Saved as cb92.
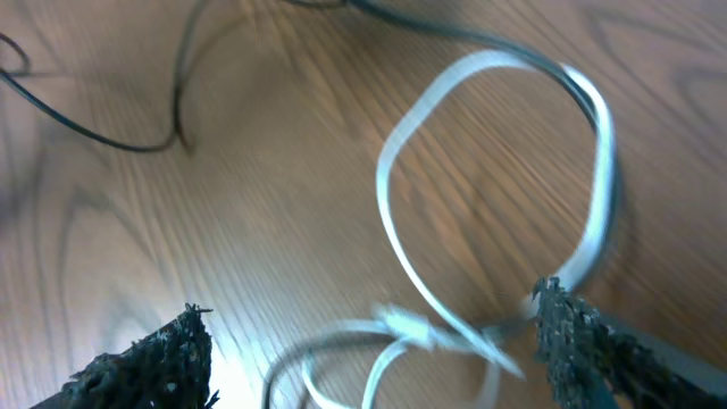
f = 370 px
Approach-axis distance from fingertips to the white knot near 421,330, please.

11.2 centimetres.

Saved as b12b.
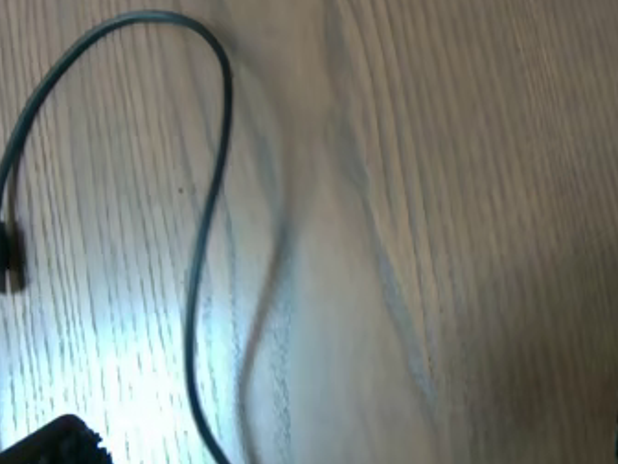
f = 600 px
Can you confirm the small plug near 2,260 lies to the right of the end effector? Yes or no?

No.

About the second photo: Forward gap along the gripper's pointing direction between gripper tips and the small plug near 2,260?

17.3 centimetres.

